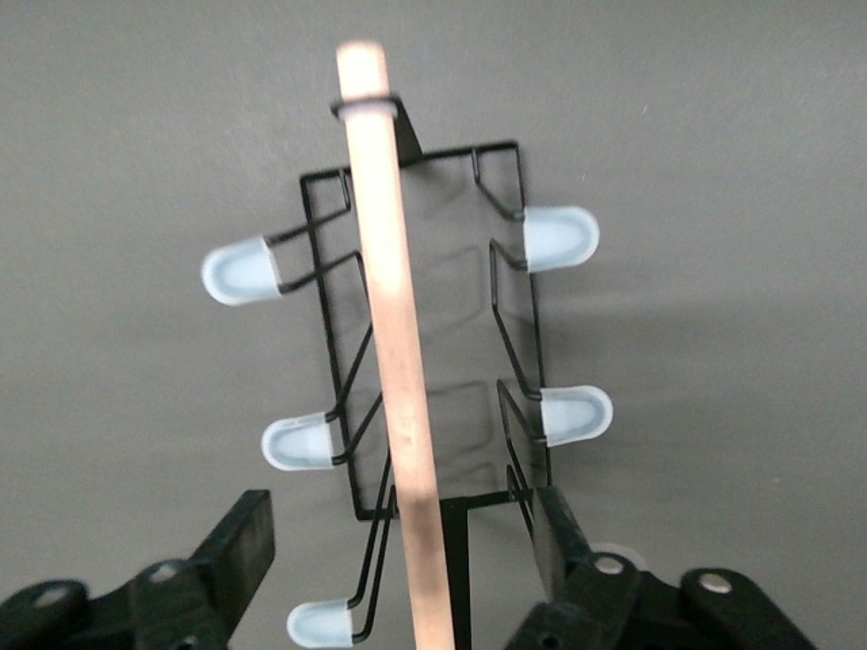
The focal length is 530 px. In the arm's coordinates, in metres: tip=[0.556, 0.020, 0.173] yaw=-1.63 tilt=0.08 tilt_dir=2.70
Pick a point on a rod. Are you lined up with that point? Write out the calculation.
Rod: pixel (386, 271)
Where the gripper would land: (405, 524)
Error right in the picture ≈ -0.003 m
Error up in the picture ≈ 0.081 m
Picture right, in the arm's axes = (cos(yaw), sin(yaw)) = (cos(-1.63), sin(-1.63)) = (-0.059, -0.998)
Picture up, in the arm's axes = (-sin(yaw), cos(yaw)) = (0.998, -0.059)
Move = error right × picture right + error up × picture up = -0.003 × (-0.059, -0.998) + 0.081 × (0.998, -0.059) = (0.081, -0.002) m
Goal = tip + move = (0.556, 0.020) + (0.081, -0.002) = (0.637, 0.018) m
Length of the move = √(0.081² + (-0.002)²) = 0.081 m
Lined up (within 0.02 m)? 0.081 ≥ 0.02, so no
